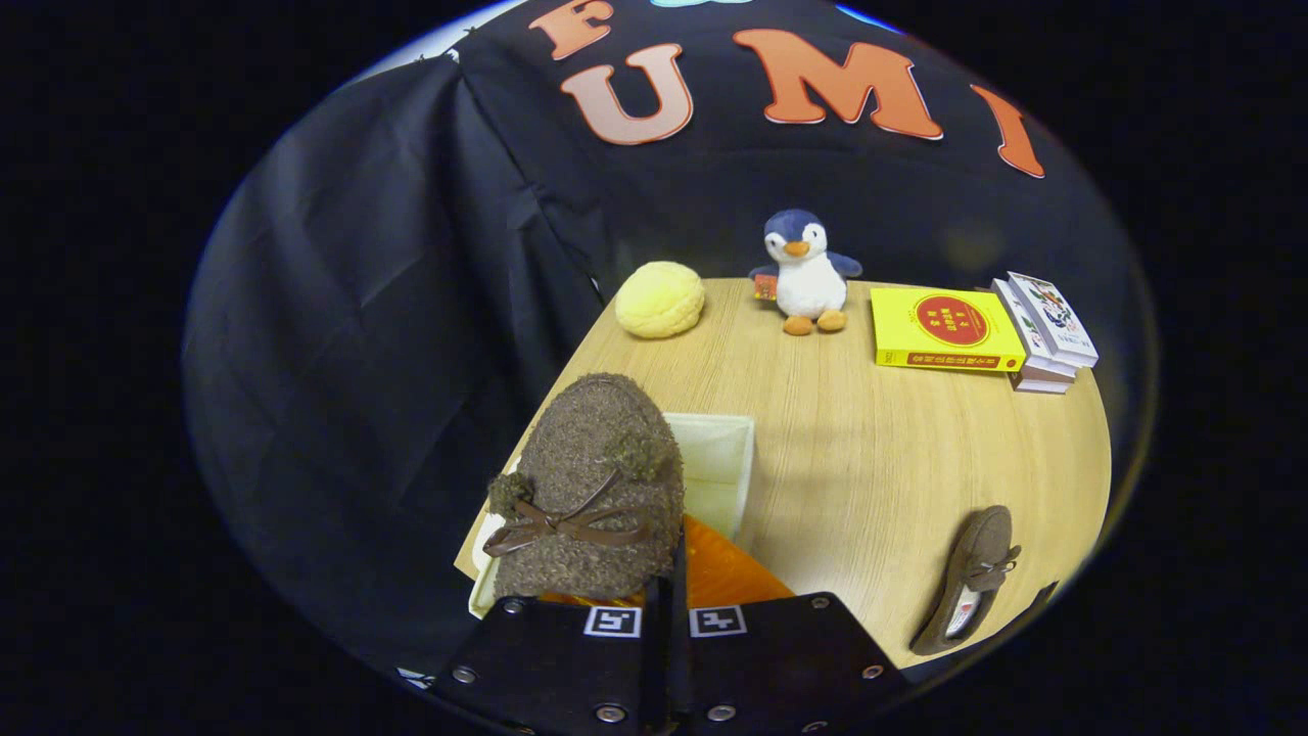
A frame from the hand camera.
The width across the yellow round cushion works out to 15.9 cm.
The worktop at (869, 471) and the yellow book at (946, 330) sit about 28.1 cm from each other.
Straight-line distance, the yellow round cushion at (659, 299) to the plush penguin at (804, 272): 24.0 cm.
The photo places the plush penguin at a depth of 46.4 cm.
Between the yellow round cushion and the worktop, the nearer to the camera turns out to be the worktop.
